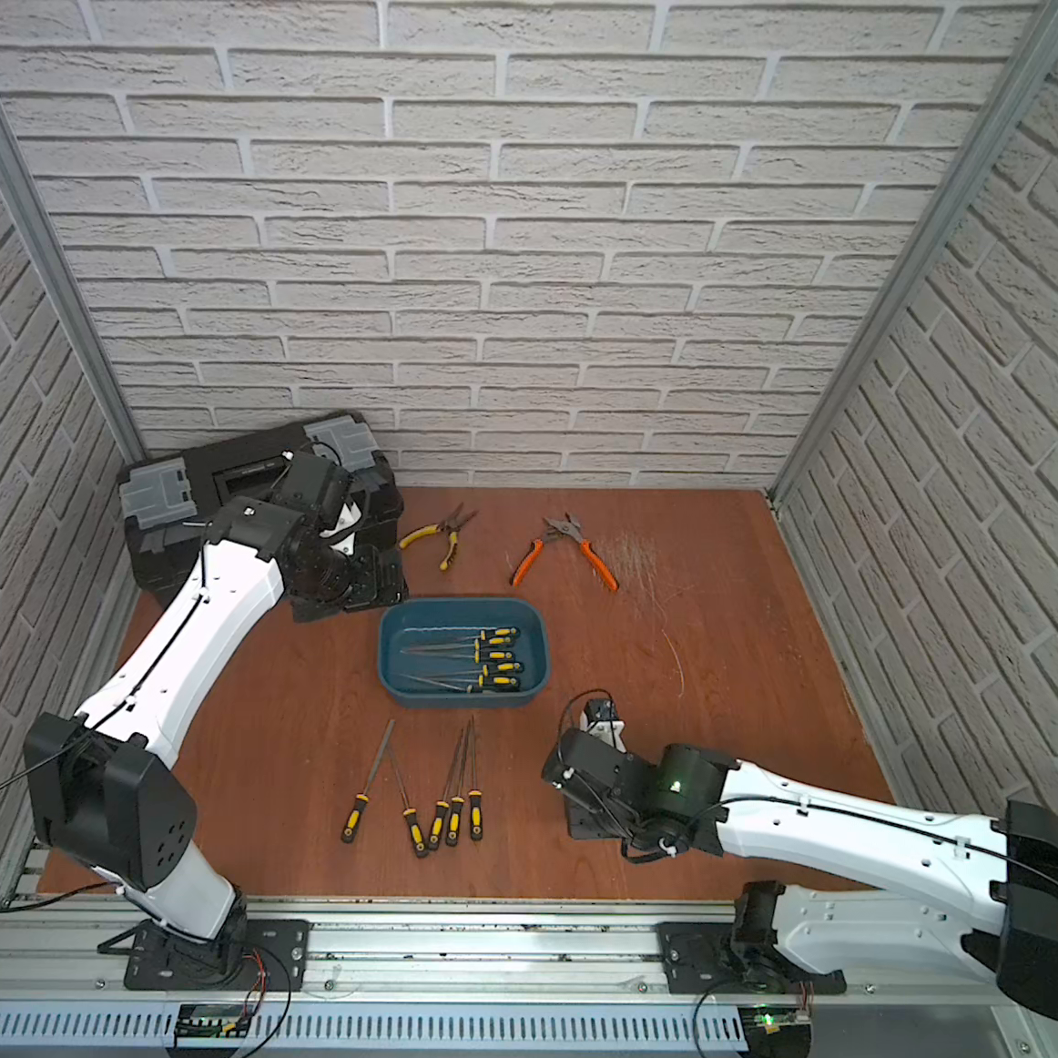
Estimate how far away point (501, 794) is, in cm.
88.0
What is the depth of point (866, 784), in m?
0.896
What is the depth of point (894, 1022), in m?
0.719
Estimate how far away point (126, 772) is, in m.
0.420
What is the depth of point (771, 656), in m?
1.017
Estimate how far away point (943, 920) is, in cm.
50.7
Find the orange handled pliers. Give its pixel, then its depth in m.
(555, 530), 1.163 m
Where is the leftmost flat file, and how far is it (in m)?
(351, 825), 0.840 m
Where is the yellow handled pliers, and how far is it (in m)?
(452, 523), 1.173 m
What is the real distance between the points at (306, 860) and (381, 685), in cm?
23.5
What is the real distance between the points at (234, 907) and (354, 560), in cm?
37.2
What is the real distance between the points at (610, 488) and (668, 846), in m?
0.802
